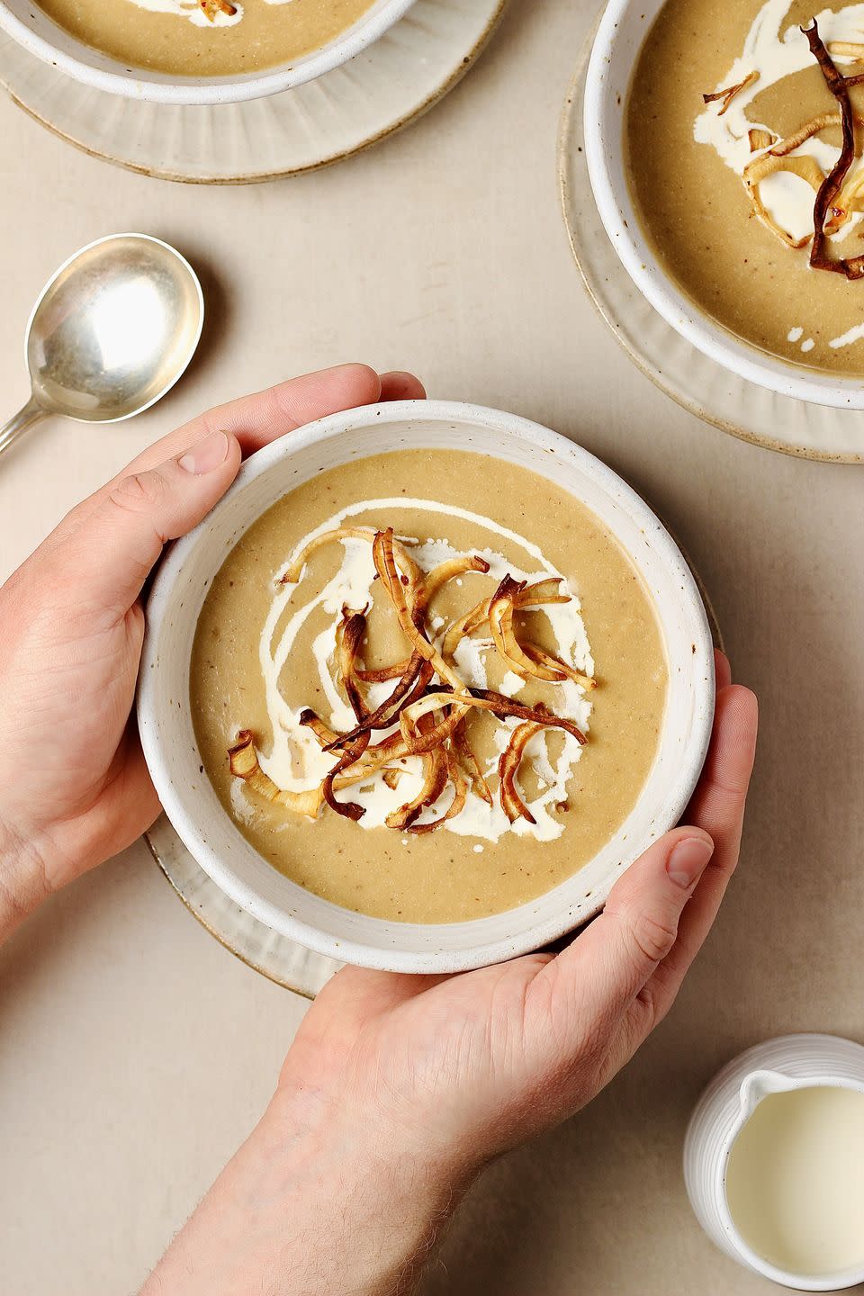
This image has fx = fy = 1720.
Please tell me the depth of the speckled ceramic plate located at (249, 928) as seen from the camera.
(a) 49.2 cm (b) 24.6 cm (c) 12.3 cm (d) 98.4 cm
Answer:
a
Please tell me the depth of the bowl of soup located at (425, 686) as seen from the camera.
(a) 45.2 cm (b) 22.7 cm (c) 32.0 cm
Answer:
a
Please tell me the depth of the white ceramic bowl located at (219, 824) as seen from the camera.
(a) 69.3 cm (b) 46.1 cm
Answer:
b
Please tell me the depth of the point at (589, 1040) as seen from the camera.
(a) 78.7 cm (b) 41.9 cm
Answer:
b
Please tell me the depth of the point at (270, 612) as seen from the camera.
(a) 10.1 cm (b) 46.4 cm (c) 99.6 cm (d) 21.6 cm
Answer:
b
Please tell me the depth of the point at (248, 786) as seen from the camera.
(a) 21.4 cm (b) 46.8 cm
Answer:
b
